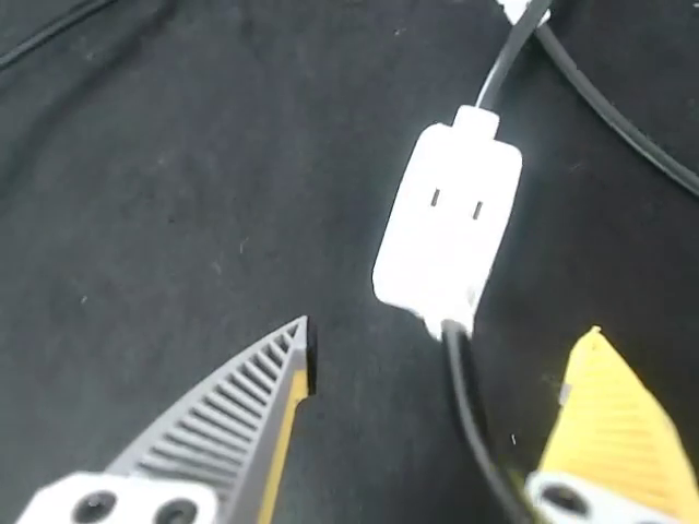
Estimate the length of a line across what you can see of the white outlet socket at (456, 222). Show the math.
Physical size ≈ 2.9 cm
Opposite edges: (395, 202), (502, 237)
Size in the image = √((502 − 395)² + (237 − 202)²) = 113 px
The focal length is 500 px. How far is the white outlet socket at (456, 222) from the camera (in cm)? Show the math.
Distance = focal length × physical size ÷ size in the image = 500 × 2.9 ÷ 113 = 12.8 cm
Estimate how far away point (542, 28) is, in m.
0.143
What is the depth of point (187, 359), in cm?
16.1
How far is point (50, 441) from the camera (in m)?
0.167
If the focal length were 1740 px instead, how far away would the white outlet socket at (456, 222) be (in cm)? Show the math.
Distance = focal length × physical size ÷ size in the image = 1740 × 2.9 ÷ 113 = 44.7 cm
